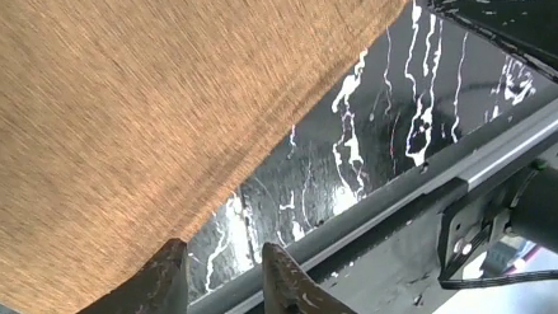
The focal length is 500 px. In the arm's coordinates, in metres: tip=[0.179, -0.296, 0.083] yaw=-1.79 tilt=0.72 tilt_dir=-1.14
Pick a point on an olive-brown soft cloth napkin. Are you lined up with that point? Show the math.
Olive-brown soft cloth napkin: at (68, 61)
Going straight down, the gripper lands at: (131, 176)
Gap right in the picture: about -0.020 m
Gap up in the picture: about 0.048 m
Picture right, in the arm's axes = (cos(yaw), sin(yaw)) = (cos(-1.79), sin(-1.79)) = (-0.217, -0.976)
Picture up, in the arm's axes = (-sin(yaw), cos(yaw)) = (0.976, -0.217)
Move = gap right * picture right + gap up * picture up = -0.020 * (-0.217, -0.976) + 0.048 * (0.976, -0.217) = (0.051, 0.009) m
Target = tip + move = (0.179, -0.296) + (0.051, 0.009) = (0.230, -0.287) m
Distance to move = sqrt(0.051^2 + 0.009^2) = 0.052 m
Lined up (within 0.02 m)? 0.052 >= 0.02, so no
